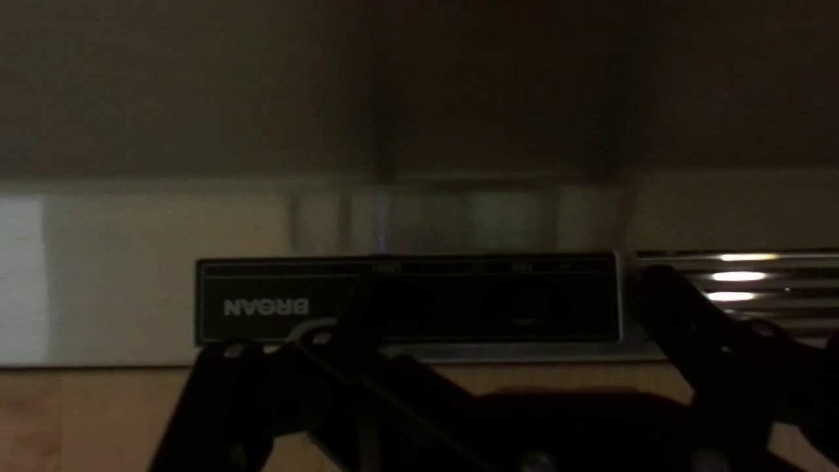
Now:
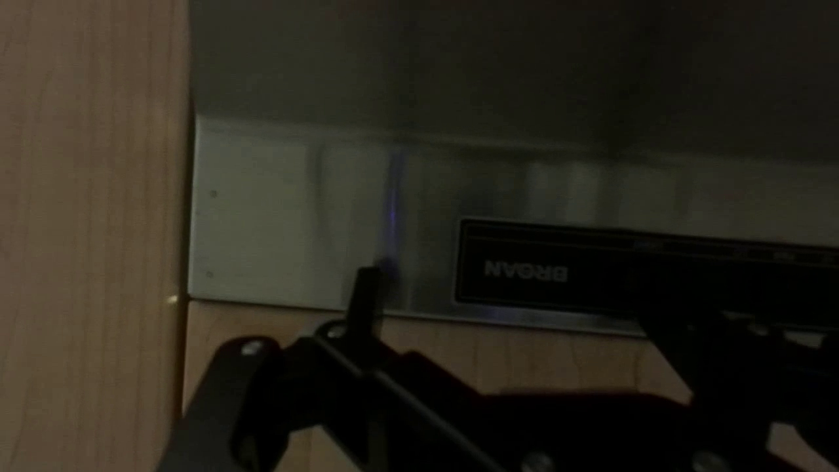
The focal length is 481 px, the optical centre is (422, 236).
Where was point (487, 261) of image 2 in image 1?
[228, 300]
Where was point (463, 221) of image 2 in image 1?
[199, 262]
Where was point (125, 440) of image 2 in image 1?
out of view
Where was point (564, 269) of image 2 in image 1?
[305, 301]
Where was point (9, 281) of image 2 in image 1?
out of view
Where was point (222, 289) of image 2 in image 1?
out of view
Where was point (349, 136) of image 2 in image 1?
[80, 187]
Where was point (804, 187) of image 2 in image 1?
[534, 197]
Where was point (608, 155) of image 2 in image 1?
[338, 183]
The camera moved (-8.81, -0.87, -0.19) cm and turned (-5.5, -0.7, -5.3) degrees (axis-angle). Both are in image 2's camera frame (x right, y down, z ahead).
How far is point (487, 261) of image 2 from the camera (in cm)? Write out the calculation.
Same point in image 1: (228, 300)
Lens distortion: small
Without the rotation = (228, 300) rotated by (5.5, 0.7, 5.3) degrees = (233, 236)
Shift in x = 233 - 487 = -254 px
Pixels from centre = 233 - 422 = -189 px
Depth = (focal length · move right - pixels from centre · move ahead) / shift = (481 · (-8.81) - (-189) · (-0.19)) / (-254) = (-4237.61 - 35.91) / (-254) = -4273.52 / (-254) = 16.8 cm
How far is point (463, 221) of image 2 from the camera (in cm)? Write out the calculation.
Same point in image 1: (199, 262)
Lens distortion: small
Without the rotation = (199, 262) rotated by (5.5, 0.7, 5.3) degrees = (206, 195)
Shift in x = 206 - 463 = -257 px
Pixels from centre = 206 - 422 = -216 px
Depth = (focal length · move right - pixels from centre · move ahead) / shift = (481 · (-8.81) - (-216) · (-0.19)) / (-257) = (-4237.61 - 41.04) / (-257) = -4278.65 / (-257) = 16.6 cm
